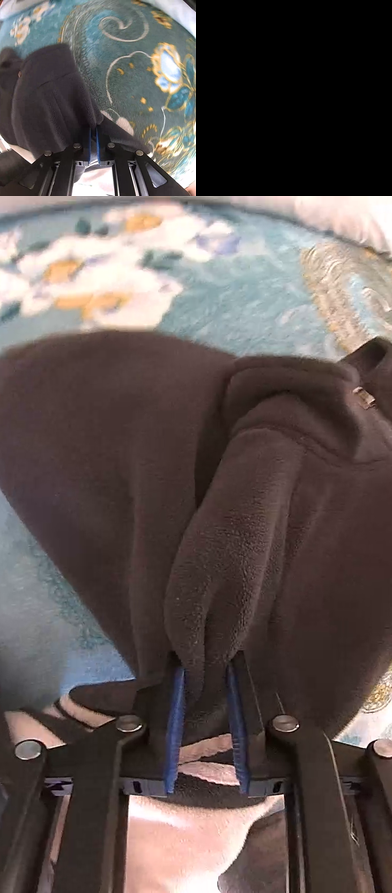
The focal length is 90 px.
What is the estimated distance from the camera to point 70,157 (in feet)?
0.20

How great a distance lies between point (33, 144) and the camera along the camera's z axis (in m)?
0.12

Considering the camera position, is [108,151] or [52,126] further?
[52,126]

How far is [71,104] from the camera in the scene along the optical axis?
0.11m

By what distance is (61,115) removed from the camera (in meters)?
0.11

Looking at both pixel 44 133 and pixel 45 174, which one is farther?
pixel 44 133

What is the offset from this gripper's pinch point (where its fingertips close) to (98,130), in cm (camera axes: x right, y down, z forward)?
(0.9, -0.8, -2.4)

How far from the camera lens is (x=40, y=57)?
0.359 feet

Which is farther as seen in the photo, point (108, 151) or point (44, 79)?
point (44, 79)

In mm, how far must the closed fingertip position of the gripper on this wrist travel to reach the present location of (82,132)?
32

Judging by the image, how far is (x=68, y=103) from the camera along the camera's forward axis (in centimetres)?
11.1

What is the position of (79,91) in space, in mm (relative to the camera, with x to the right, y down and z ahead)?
(-22, -8, 110)

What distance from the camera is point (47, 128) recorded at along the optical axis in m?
0.11

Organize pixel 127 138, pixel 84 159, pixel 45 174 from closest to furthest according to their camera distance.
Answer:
pixel 45 174 < pixel 84 159 < pixel 127 138

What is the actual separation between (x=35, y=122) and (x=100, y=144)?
0.347ft

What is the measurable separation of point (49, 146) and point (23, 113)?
0.07 m

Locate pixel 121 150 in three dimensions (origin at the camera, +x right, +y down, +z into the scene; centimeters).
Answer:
(2.1, 4.5, 7.0)

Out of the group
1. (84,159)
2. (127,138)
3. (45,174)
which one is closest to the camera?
(45,174)

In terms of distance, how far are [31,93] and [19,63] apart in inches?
3.24

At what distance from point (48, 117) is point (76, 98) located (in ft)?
0.16

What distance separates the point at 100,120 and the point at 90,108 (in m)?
0.02

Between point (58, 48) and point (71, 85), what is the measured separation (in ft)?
0.20

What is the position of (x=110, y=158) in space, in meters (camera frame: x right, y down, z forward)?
(0.011, 0.051, 0.065)

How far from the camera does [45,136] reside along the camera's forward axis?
0.376 ft

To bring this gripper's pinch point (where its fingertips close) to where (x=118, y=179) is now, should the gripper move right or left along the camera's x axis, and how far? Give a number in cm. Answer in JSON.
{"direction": "right", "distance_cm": 2.3}

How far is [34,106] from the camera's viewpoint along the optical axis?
11.3 centimetres
